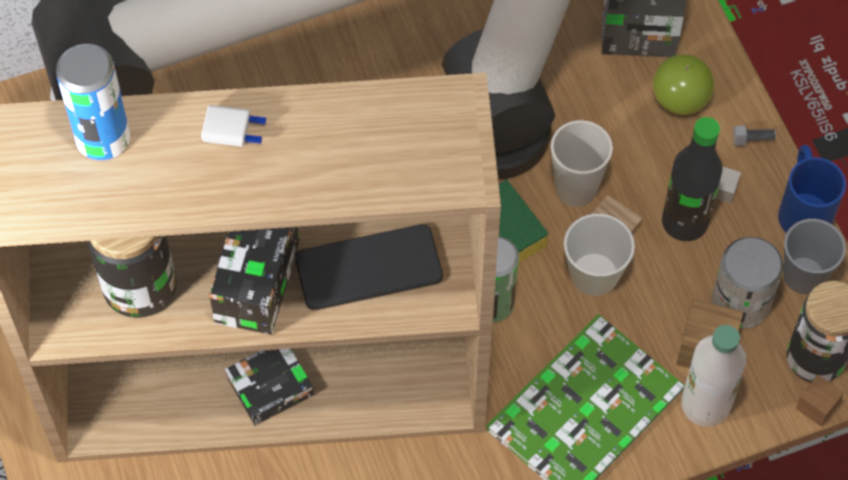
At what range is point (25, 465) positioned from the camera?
251.4cm

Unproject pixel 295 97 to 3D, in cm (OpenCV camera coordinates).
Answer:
(-12.7, -14.1, 208.5)

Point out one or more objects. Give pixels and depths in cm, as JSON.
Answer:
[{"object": "cup", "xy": [579, 161], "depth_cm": 267.8}, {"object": "bottle", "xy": [714, 377], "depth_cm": 241.8}]

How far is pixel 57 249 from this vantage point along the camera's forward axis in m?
2.32

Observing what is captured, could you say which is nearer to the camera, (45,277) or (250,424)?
(45,277)

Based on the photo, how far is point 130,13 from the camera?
90.44 inches

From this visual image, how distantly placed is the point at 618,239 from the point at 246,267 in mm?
565

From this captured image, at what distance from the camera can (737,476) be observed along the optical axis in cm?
324.6

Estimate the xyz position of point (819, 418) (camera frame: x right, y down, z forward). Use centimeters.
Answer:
(47.4, 21.4, 252.4)

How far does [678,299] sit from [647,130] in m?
0.24

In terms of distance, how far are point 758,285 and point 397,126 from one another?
62.9cm

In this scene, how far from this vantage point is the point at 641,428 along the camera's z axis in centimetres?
252.2

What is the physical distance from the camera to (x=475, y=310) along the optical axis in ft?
7.50

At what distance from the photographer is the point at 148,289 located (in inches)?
87.54

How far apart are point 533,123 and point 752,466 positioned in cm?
89.0

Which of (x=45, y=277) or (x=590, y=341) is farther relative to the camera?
(x=590, y=341)

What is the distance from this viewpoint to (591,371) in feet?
8.39

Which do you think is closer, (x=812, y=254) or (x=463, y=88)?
(x=463, y=88)
